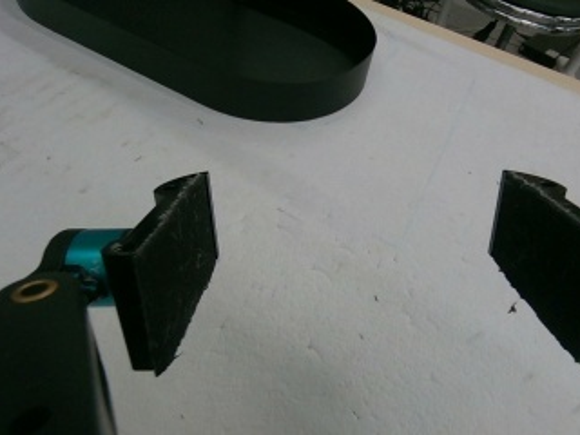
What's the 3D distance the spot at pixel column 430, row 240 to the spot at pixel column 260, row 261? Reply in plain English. The Euclidean distance from the spot at pixel column 430, row 240 to the spot at pixel column 260, row 261 measures 3.6 inches.
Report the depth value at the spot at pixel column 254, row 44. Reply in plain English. The distance from the camera to the spot at pixel column 254, row 44 comes out to 12.5 inches.
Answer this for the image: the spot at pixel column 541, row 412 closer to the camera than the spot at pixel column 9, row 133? Yes.
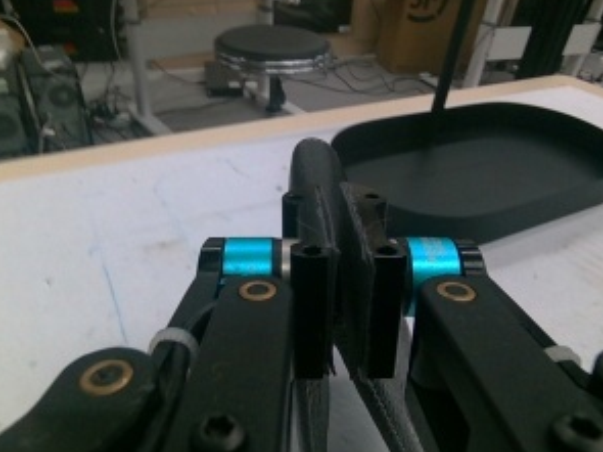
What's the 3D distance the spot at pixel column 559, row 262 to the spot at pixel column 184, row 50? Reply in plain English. The Euclidean distance from the spot at pixel column 559, row 262 to the spot at pixel column 184, row 50 measures 68.3 inches.
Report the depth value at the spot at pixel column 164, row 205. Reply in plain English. The distance from the camera to the spot at pixel column 164, row 205 comes out to 13.3 inches.
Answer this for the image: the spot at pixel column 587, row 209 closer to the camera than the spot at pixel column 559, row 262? No.
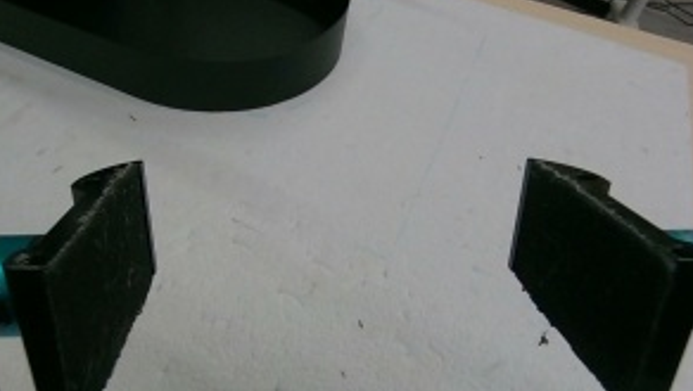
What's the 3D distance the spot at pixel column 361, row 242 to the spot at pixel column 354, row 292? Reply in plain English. The Euclidean distance from the spot at pixel column 361, row 242 to the spot at pixel column 354, row 292 measures 1.0 inches.
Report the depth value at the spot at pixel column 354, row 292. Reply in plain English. The distance from the camera to the spot at pixel column 354, row 292 comes out to 7.8 inches.
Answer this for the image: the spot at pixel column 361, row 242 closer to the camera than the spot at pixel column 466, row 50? Yes.
